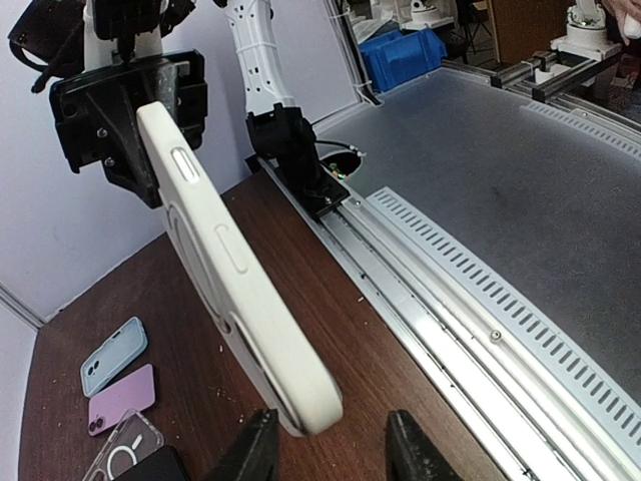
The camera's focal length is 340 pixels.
Which of point x=596, y=87 and point x=454, y=318 is the camera farther from?
point x=596, y=87
Distance from camera: which is greater, point x=600, y=103 or point x=550, y=407?
point x=600, y=103
Under 1000 millimeters from the camera, point x=474, y=23? Write 1 for yes and 0 for no.
0
Find the depth of point x=292, y=218. I need it in millimetres. Leave out the unit.
525
Roughly how far is point x=292, y=218 from point x=454, y=318 in the actual scene? I need it in millimetres. Leave out the unit.
298
For this image, determine the depth of point x=468, y=261. I need it in millimetres. Leave out the unit.
358
